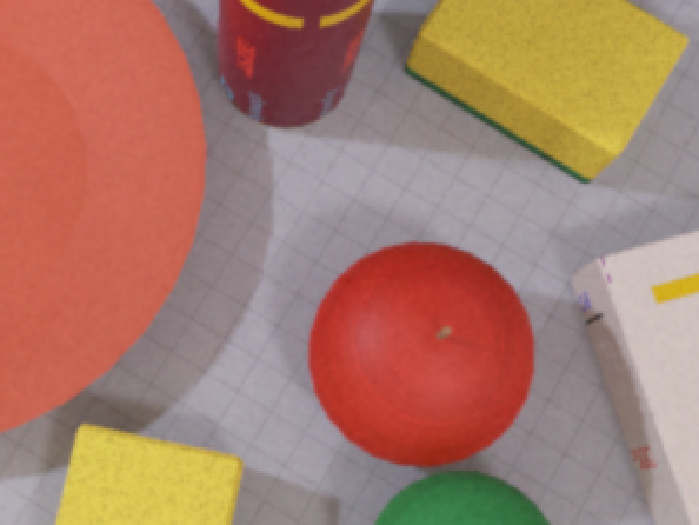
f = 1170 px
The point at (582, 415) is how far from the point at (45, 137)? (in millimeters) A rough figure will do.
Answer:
231
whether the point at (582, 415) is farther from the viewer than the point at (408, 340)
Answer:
yes
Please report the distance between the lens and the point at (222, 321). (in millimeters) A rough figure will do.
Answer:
440
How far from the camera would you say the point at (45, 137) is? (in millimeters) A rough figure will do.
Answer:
444
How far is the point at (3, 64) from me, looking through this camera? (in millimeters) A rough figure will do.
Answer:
449
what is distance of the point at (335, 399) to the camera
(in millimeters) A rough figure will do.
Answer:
387
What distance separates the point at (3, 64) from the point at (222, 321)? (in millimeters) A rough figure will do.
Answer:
132
